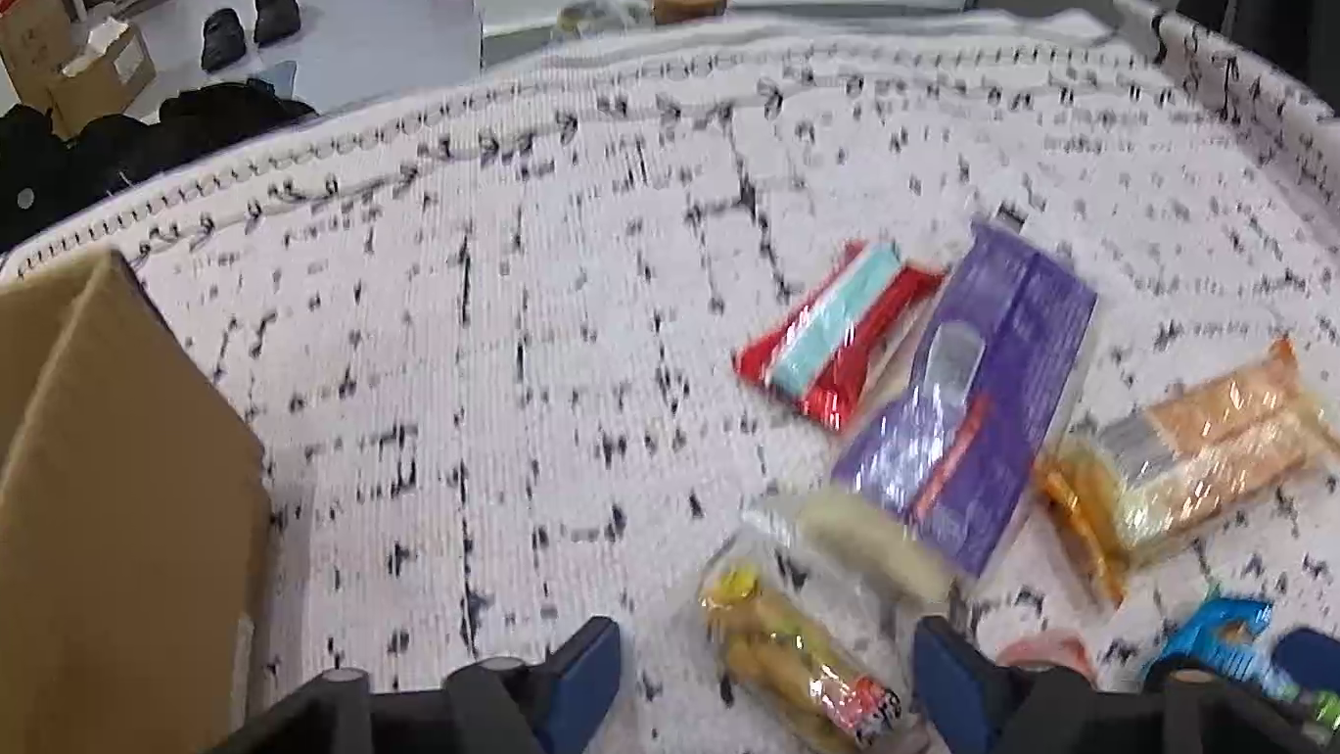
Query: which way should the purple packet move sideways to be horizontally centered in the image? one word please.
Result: Left
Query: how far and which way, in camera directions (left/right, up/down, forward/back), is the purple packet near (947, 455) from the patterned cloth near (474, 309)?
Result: Right 13.3 centimeters, then down 4.6 centimeters, then back 5.3 centimeters
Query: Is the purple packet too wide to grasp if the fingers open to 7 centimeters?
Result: No
